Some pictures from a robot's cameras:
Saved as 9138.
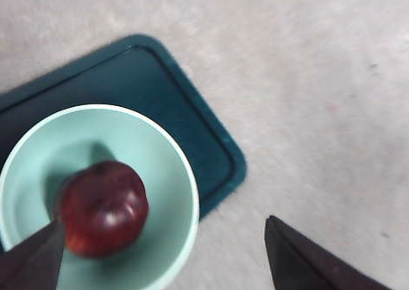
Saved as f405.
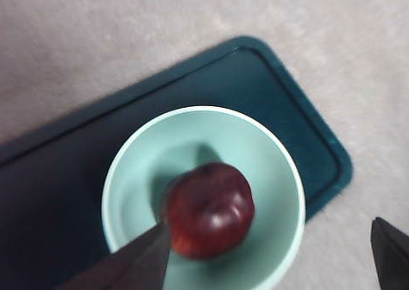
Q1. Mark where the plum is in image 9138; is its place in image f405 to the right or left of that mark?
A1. right

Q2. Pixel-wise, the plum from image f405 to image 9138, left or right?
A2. left

